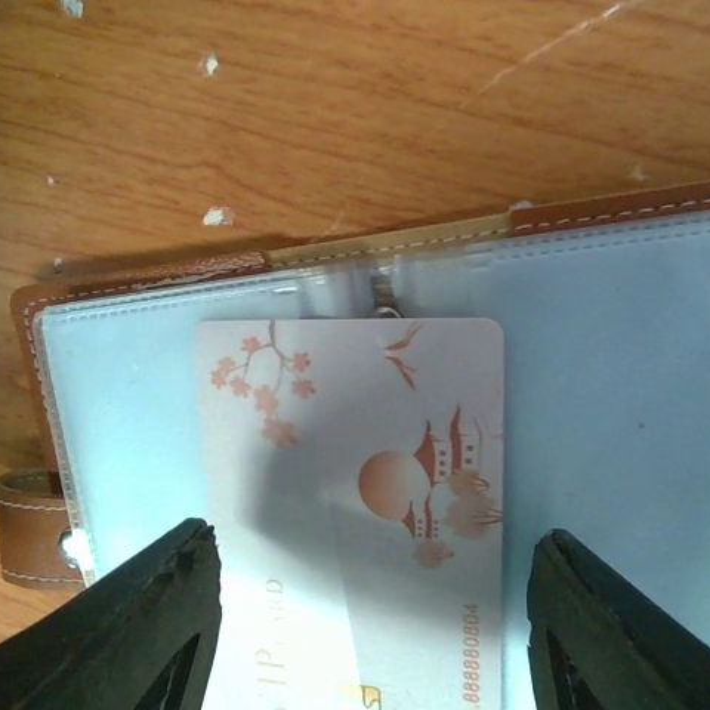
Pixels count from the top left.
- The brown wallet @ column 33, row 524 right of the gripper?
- no
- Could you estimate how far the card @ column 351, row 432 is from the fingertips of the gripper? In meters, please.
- around 0.020 meters
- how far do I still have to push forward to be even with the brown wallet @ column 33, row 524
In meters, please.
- around 0.019 meters
